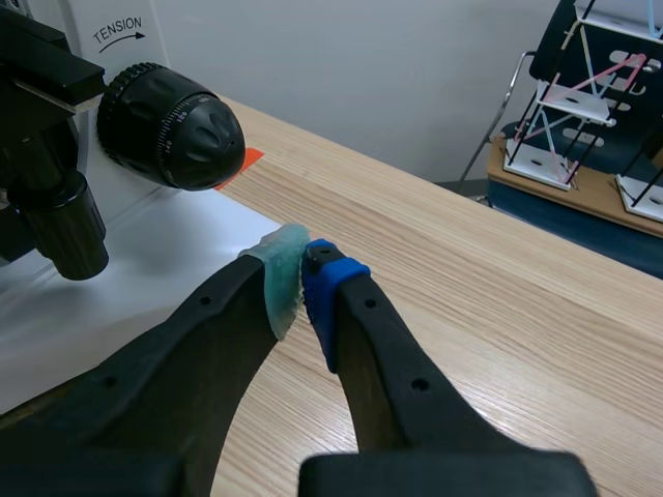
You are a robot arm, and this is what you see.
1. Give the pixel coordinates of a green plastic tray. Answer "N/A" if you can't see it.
N/A
2. Does this frame include the black knob? (yes/no)
yes
